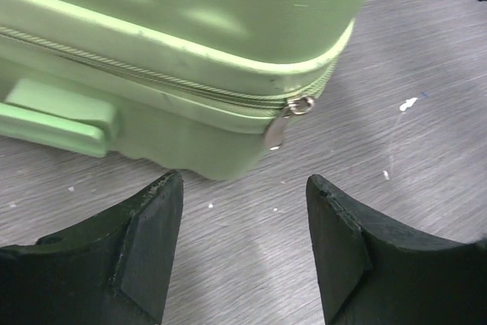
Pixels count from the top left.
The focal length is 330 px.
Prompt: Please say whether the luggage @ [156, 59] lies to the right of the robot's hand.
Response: No.

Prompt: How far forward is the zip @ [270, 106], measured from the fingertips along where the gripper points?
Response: Depth-wise, along the approach, the zip @ [270, 106] lies in front of the fingers by 1.5 centimeters.

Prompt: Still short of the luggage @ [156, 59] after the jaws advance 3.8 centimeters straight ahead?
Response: No.

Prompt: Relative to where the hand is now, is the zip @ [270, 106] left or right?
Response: Aligning the TCP with the zip @ [270, 106] requires a shift to the right.

